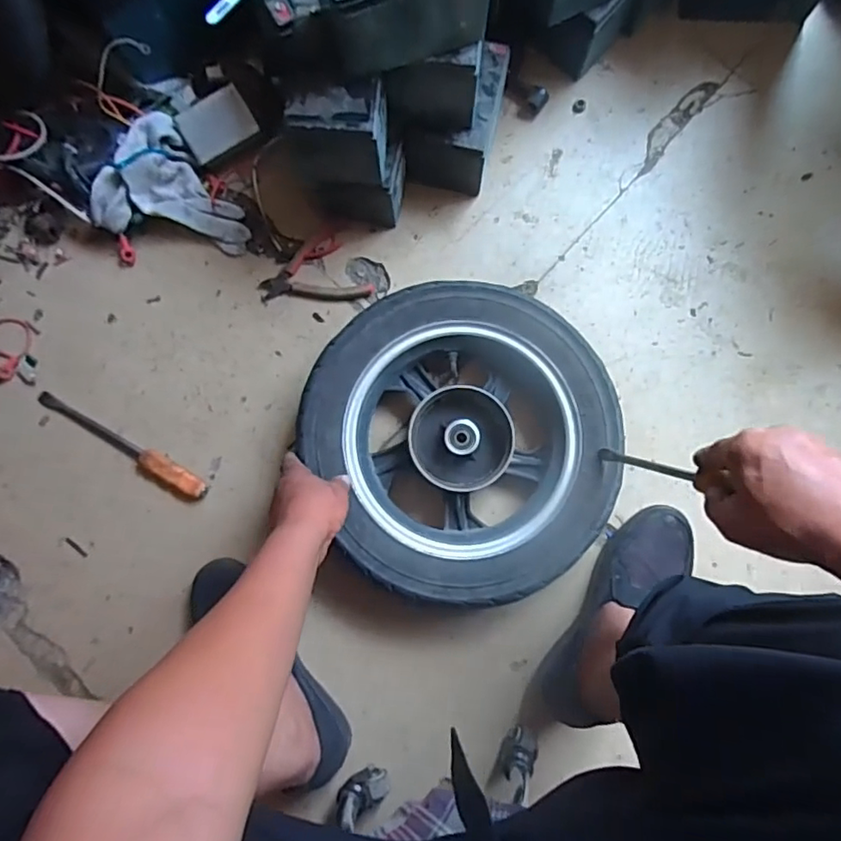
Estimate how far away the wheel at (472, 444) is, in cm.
67.7
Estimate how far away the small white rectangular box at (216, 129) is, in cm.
73.3
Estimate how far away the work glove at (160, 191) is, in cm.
76.0
